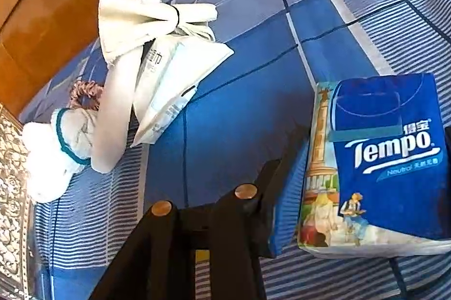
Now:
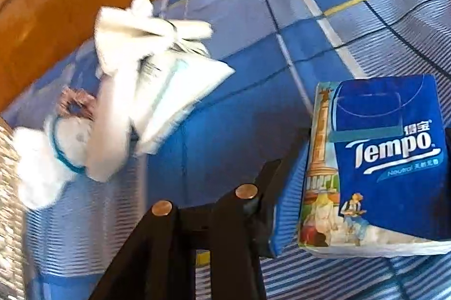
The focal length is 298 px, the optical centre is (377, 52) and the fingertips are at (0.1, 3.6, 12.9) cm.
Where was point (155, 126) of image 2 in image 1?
[152, 113]
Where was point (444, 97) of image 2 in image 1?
out of view
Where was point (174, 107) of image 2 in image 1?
[171, 92]
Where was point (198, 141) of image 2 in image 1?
[200, 129]
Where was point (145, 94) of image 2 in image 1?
[146, 81]
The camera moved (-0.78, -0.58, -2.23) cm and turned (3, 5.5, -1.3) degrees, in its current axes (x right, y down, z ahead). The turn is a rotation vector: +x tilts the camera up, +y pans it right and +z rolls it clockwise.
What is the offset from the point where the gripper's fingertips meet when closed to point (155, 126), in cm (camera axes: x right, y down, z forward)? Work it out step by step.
In image 1: (152, 113)
Lens distortion: noticeable, but triangulation still works here
Without the rotation = (152, 113) rotated by (-3, -5.5, 1.3) degrees = (98, 129)
Parallax in x = 98 - 155 = -57 px
Pixels from centre = 98 - 377 = -279 px
Depth = (focal length * move right - pixels from centre * move ahead) / parallax = (298 * (-0.78) - (-279) * (-2.23)) / (-57) = (-232.44 - 622.17) / (-57) = -854.61 / (-57) = 15.0 cm
Right of the camera: about -14.5 cm
Down from the camera: about 4.8 cm
Offset = (right, down, depth) - fingertips = (-14.5, 4.8, 15.0) - (0.1, 3.6, 12.9) = (-14.6, 1.2, 2.1) cm
Is that point where the fingertips would close? no
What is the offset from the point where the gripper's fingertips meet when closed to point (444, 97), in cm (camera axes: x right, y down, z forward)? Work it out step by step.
In image 1: out of view, so can't triangulate
Depth: about 16.2 cm
Right of the camera: about 3.8 cm
Down from the camera: about 2.5 cm
Offset = (right, down, depth) - fingertips = (3.8, 2.5, 16.2) - (0.1, 3.6, 12.9) = (3.7, -1.1, 3.3) cm
Is that point where the fingertips would close? no
